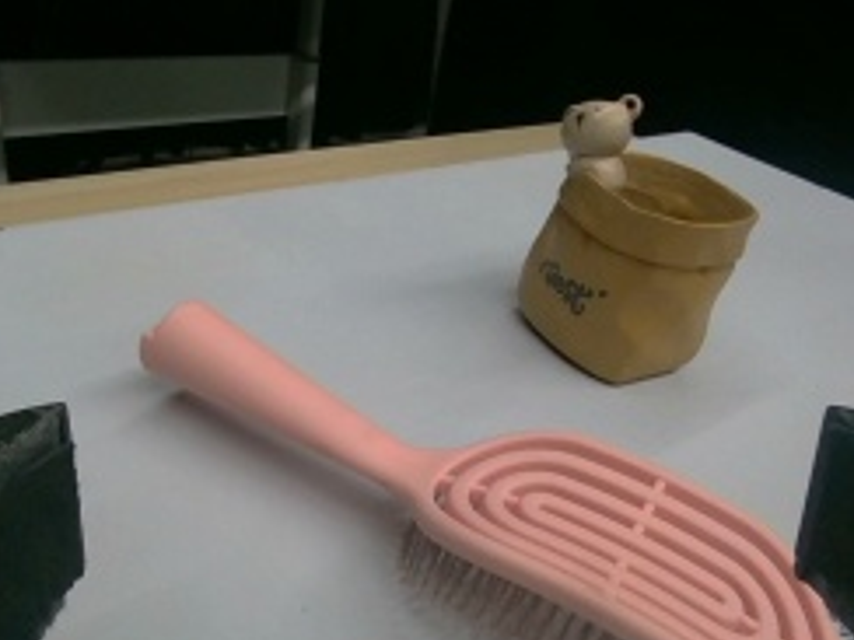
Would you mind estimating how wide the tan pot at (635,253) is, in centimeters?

7.7

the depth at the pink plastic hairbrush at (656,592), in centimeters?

19.0

